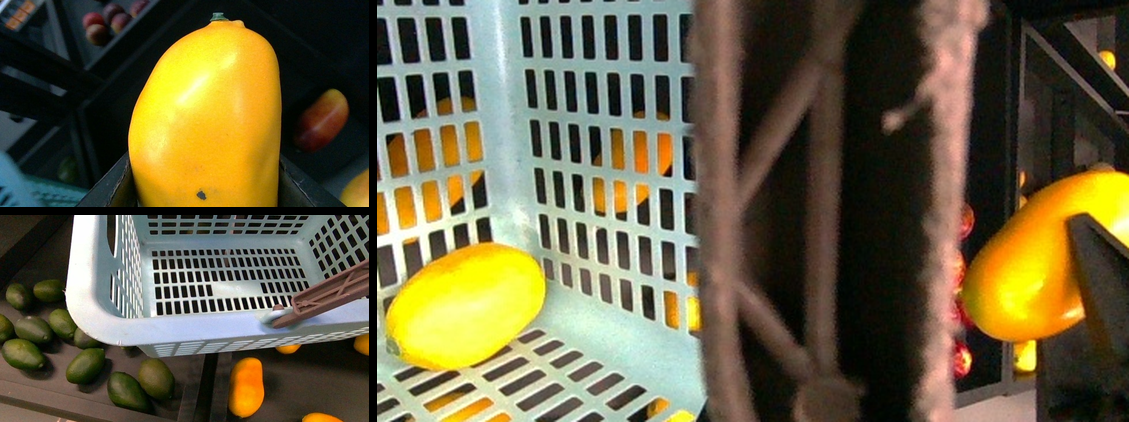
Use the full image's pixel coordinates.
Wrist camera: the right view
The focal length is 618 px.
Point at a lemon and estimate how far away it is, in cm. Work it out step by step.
Location: (463, 304)
Endpoints: (431, 262), (497, 352)
Size in the image = sqrt((497 - 431)^2 + (352 - 262)^2) = 112 px
Actual size: about 5.7 cm
Distance = focal length * actual size / size in the image = 618 * 5.7 / 112 = 31.5 cm
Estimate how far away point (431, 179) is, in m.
0.318
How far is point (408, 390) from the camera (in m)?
0.300
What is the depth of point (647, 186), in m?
0.301
